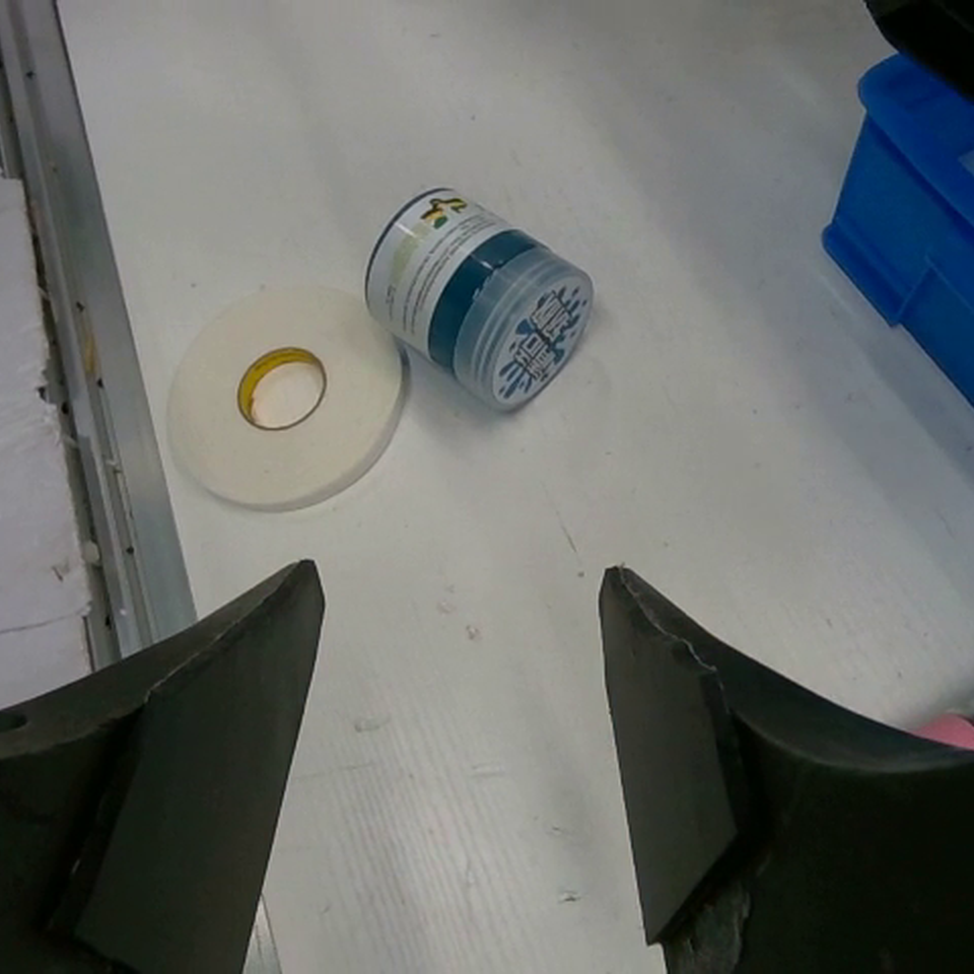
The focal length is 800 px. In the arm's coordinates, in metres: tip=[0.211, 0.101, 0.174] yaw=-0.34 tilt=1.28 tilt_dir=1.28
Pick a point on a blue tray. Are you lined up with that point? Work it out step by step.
Blue tray: pixel (948, 264)
Going straight down, the gripper lands at: (533, 707)
Offset right in the picture ≈ 0.151 m
Offset up in the picture ≈ 0.139 m
Picture right, in the arm's axes = (cos(yaw), sin(yaw)) = (cos(-0.34), sin(-0.34)) = (0.943, -0.333)
Picture up, in the arm's axes = (-sin(yaw), cos(yaw)) = (0.333, 0.943)
Move = offset right * picture right + offset up * picture up = 0.151 * (0.943, -0.333) + 0.139 * (0.333, 0.943) = (0.189, 0.081) m
New position = tip + move = (0.211, 0.101) + (0.189, 0.081) = (0.400, 0.182) m
Distance to move = sqrt(0.189^2 + 0.081^2) = 0.206 m
Lined up (within 0.02 m)? 0.206 >= 0.02, so no
